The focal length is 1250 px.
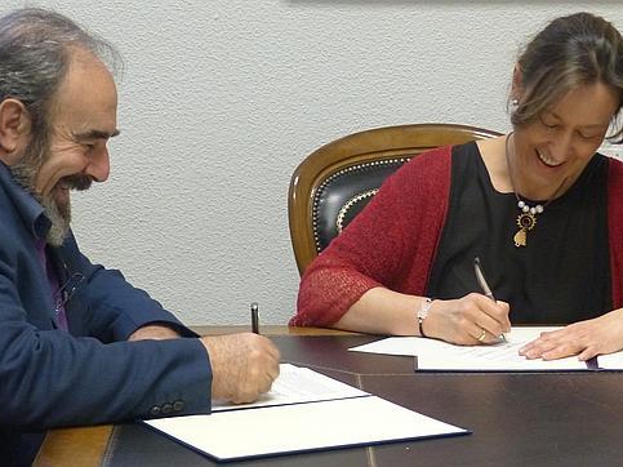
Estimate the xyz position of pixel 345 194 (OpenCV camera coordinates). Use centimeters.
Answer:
(7, -8, 263)

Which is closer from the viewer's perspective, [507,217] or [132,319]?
[132,319]

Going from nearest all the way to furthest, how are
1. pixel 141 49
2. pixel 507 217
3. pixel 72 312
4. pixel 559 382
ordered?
1. pixel 559 382
2. pixel 72 312
3. pixel 507 217
4. pixel 141 49

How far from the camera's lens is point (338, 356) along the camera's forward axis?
1.96m

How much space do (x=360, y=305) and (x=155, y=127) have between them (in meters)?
0.97

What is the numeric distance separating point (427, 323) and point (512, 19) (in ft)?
3.76

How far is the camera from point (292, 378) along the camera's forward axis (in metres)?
1.76

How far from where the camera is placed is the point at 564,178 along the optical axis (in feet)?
7.99

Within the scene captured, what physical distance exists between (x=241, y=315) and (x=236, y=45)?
2.14ft

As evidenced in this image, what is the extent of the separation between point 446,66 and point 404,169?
59 centimetres

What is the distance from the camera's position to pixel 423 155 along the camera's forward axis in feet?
8.34

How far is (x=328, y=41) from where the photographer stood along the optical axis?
2.98 meters

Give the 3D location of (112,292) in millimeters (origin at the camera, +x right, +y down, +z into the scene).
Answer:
(-335, 99, 2115)

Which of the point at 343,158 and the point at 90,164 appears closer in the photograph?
the point at 90,164

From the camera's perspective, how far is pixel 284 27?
2972 millimetres

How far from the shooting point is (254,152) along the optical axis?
2995 mm

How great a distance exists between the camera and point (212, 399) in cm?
160

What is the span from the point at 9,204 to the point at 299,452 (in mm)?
624

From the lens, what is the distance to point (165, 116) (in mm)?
2980

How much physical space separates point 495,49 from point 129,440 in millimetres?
1826

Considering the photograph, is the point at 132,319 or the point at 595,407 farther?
the point at 132,319

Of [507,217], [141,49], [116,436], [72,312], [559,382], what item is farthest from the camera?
[141,49]

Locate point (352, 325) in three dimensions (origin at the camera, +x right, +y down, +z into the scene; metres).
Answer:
(0.07, 0.16, 2.22)
